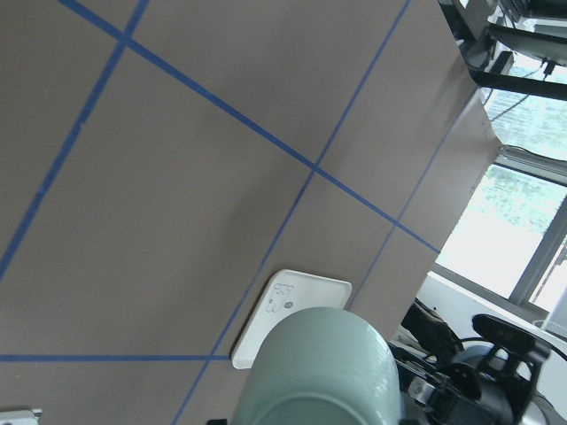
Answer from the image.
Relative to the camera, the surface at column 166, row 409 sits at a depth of 72.3 centimeters.
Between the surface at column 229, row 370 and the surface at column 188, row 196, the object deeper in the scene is the surface at column 229, row 370.
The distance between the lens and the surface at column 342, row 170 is 76.2 centimeters.
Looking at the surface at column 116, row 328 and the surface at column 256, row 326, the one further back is the surface at column 256, row 326.
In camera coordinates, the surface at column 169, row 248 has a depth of 59.0 centimeters.
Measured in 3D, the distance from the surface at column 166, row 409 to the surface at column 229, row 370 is 13.1 centimeters.
